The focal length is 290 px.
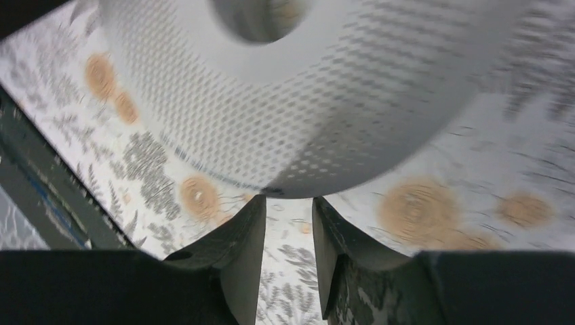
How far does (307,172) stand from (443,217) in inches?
4.10

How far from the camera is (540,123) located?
151mm

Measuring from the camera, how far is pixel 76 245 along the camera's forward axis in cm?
33.9

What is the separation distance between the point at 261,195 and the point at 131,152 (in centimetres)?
19.1

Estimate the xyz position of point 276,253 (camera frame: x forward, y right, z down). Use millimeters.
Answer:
(235, -11, 70)

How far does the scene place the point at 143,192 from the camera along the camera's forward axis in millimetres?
280

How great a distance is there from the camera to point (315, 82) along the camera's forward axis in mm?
118

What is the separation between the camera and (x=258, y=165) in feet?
0.45

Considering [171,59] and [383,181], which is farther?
[383,181]

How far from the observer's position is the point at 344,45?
0.11m

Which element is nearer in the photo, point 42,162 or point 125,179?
point 125,179

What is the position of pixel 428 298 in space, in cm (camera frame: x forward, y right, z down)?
(3.4, 1.6, 1.5)

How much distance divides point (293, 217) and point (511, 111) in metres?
0.15

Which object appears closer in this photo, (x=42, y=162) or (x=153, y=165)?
(x=153, y=165)

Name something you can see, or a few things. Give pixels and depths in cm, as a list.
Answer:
- spool [284,122]: 12.7 cm

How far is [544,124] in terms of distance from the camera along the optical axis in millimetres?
150

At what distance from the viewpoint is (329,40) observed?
112 millimetres

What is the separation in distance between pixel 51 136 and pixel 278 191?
316 millimetres
